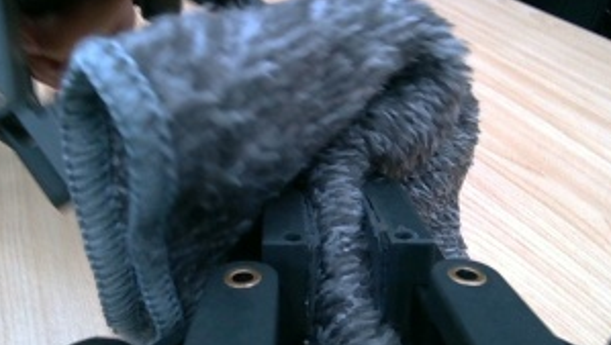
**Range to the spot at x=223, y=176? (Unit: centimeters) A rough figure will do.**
8

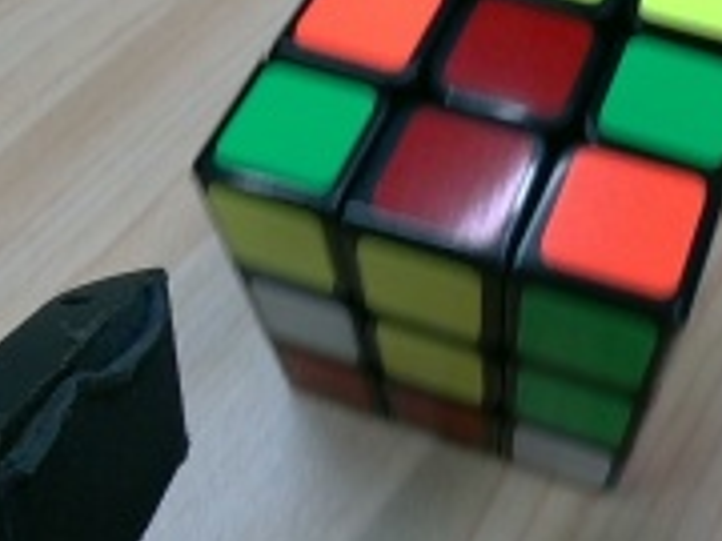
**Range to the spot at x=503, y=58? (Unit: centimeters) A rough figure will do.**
10

